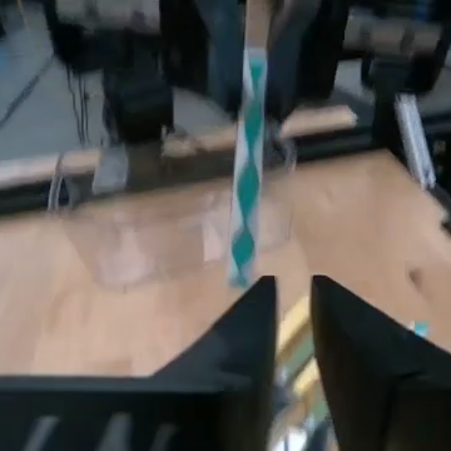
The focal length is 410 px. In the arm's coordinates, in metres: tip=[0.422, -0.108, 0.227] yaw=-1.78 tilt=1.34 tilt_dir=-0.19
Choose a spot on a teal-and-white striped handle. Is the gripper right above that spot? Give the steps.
Teal-and-white striped handle: pixel (244, 164)
Spot straight below the gripper: below the image
Offset right in the image ≈ -0.011 m
Offset up in the image ≈ 0.027 m
Image right, in the arm's axes = (cos(yaw), sin(yaw)) = (cos(-1.78), sin(-1.78)) = (-0.208, -0.978)
Image up, in the arm's axes = (-sin(yaw), cos(yaw)) = (0.978, -0.208)
Move = offset right * image right + offset up * image up = -0.011 * (-0.208, -0.978) + 0.027 * (0.978, -0.208) = (0.029, 0.005) m
New position = tip + move = (0.422, -0.108) + (0.029, 0.005) = (0.451, -0.103) m
Distance to move = sqrt(0.029^2 + 0.005^2) = 0.029 m
Lined up (within 0.02 m)? 0.029 >= 0.02, so no
